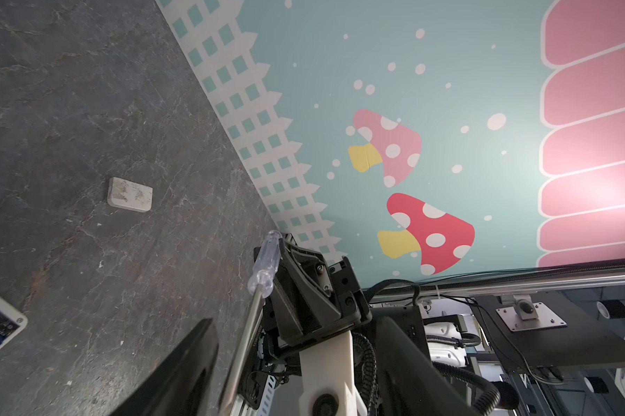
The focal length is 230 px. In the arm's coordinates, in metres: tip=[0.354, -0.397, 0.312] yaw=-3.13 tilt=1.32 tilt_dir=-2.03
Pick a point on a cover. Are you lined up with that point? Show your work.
Cover: pixel (130, 193)
Spot straight below the gripper: (6, 355)
Error right in the image: about 0.034 m
Error up in the image: about 0.182 m
Image right, in the arm's axes = (cos(yaw), sin(yaw)) = (cos(-3.13), sin(-3.13)) = (-1.000, -0.012)
Image up, in the arm's axes = (-sin(yaw), cos(yaw)) = (0.012, -1.000)
Move = error right * image right + error up * image up = 0.034 * (-1.000, -0.012) + 0.182 * (0.012, -1.000) = (-0.032, -0.182) m
Target = tip + move = (0.354, -0.397) + (-0.032, -0.182) = (0.322, -0.579) m
Distance to move = sqrt((-0.032)^2 + (-0.182)^2) = 0.185 m
Lined up (within 0.02 m)? 0.185 >= 0.02, so no
